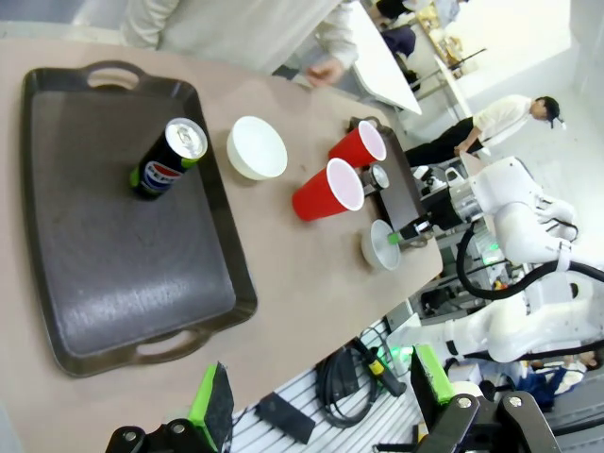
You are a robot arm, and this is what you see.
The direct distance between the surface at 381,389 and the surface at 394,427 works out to 13.7 centimeters.
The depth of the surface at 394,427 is 88.3 centimeters.
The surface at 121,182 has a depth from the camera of 41.1 centimeters.
